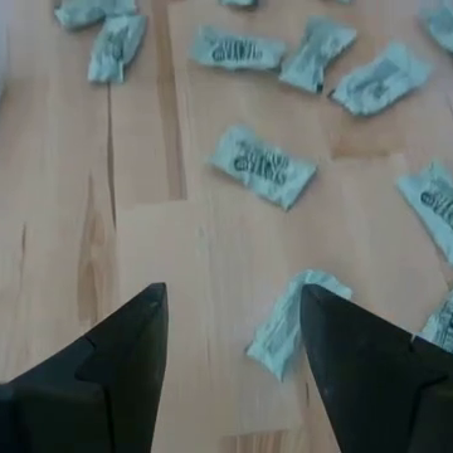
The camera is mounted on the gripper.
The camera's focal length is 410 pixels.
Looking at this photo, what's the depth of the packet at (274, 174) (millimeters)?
238 mm
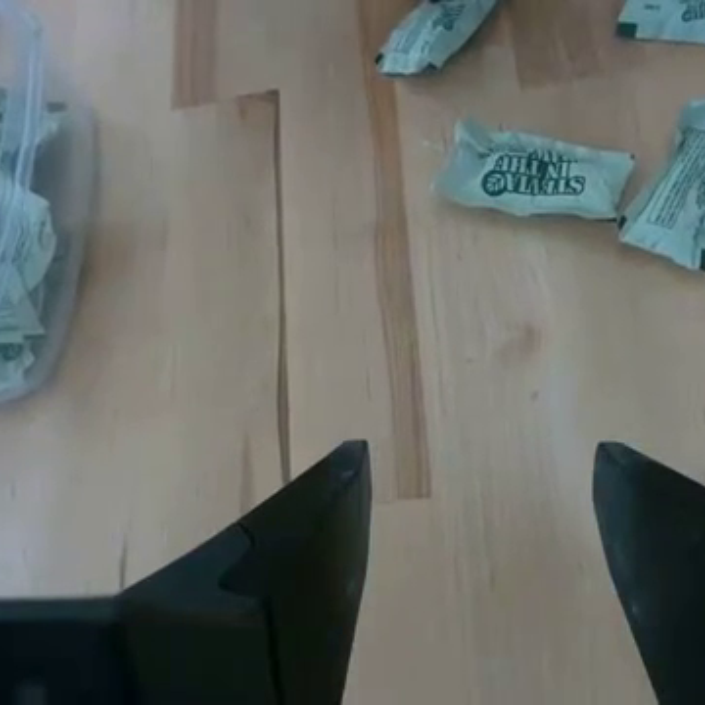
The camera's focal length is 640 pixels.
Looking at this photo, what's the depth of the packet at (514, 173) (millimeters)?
205 mm
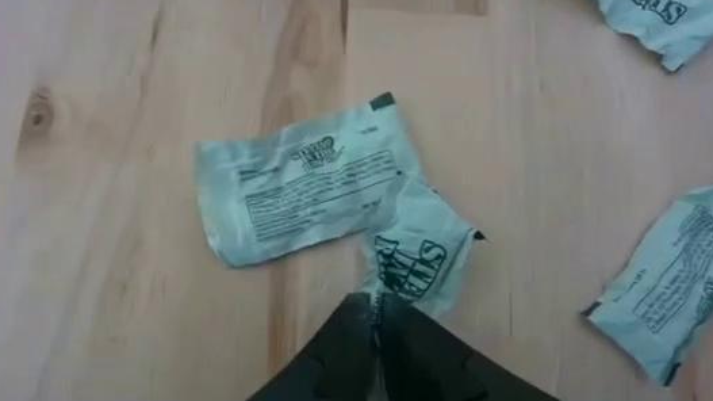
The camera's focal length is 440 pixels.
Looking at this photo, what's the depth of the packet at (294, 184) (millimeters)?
117 mm
